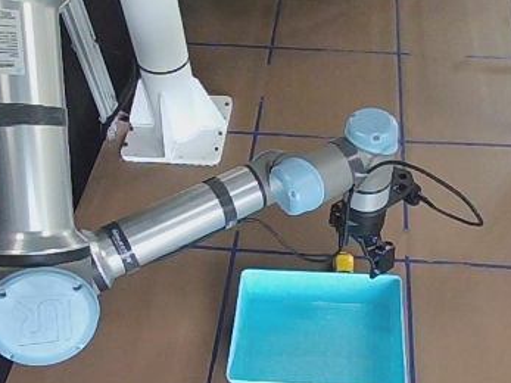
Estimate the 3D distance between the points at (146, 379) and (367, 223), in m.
0.540
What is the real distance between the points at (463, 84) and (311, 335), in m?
0.958
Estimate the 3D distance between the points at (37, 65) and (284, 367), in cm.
69.7
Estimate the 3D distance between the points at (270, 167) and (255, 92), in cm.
83.4
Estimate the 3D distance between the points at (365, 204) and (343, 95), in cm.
83.2
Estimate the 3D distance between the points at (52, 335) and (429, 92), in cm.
131.6
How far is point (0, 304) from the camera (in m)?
0.568
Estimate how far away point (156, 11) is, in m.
1.154
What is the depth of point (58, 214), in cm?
60.4
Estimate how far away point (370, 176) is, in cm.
78.5
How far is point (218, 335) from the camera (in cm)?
112.5
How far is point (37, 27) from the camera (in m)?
0.559
